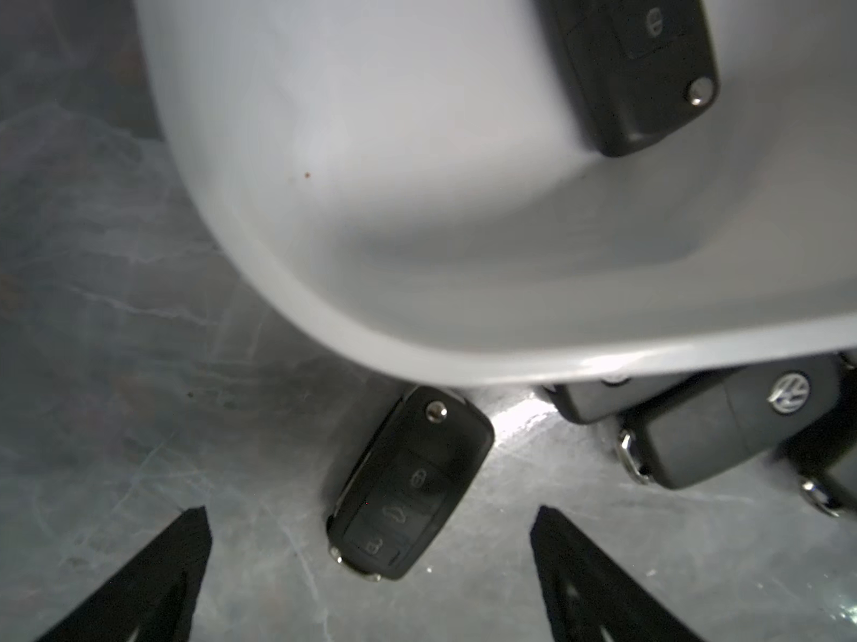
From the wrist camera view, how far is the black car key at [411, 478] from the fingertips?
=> roughly 0.024 m
